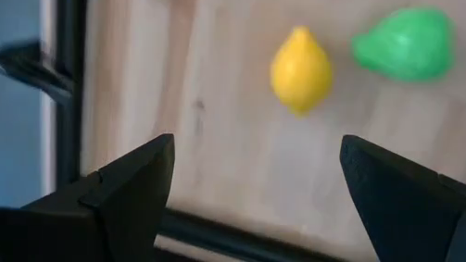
[request] Let's figure out how wide the yellow lemon at (x=300, y=71) is. (Unit: centimetres) Answer in a sentence.
[reply] The real-world width of the yellow lemon at (x=300, y=71) is close to 4.6cm.
[request] Find the depth of the yellow lemon at (x=300, y=71). (Unit: centimetres) Answer in a sentence.
[reply] The camera sees the yellow lemon at (x=300, y=71) at a depth of 20.7cm.
[request] Quick one: depth of the bright green fruit at (x=402, y=43), in centimetres? Answer in a sentence.
[reply] The bright green fruit at (x=402, y=43) sits 18.2cm from the camera.
